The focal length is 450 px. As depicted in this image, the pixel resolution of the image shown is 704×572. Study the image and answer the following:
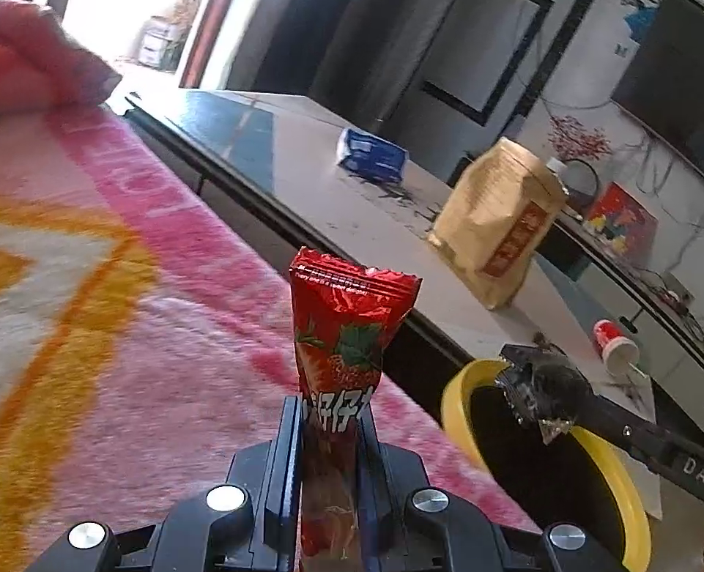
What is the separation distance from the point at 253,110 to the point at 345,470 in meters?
1.110

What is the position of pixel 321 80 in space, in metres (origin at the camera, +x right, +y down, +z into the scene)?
(-0.135, -0.998, 2.021)

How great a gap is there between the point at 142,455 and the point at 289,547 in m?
0.130

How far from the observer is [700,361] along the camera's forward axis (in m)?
1.532

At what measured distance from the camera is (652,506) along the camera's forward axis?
0.528 metres

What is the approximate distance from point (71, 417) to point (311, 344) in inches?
5.51

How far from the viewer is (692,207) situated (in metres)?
1.720

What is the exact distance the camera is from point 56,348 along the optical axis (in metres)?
0.182

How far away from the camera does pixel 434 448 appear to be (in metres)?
0.249

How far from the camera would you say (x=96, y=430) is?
0.535 ft

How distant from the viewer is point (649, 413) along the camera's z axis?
30.15 inches

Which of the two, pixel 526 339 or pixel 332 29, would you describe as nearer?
pixel 526 339

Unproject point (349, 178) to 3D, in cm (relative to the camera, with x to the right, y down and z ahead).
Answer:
(-0.5, -22.8, 93.9)

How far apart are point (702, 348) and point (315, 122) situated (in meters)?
1.847

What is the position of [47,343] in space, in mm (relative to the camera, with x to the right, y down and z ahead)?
(-147, 27, 181)

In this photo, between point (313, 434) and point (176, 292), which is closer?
point (313, 434)

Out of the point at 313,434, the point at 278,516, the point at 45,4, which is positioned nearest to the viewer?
the point at 278,516

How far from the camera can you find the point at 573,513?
42.4 cm

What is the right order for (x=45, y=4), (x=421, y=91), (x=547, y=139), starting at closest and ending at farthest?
1. (x=45, y=4)
2. (x=547, y=139)
3. (x=421, y=91)

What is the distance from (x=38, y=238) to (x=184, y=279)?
10.0 centimetres

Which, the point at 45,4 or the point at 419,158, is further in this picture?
the point at 419,158

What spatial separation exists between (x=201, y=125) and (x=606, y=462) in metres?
0.906

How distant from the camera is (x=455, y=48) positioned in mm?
2140
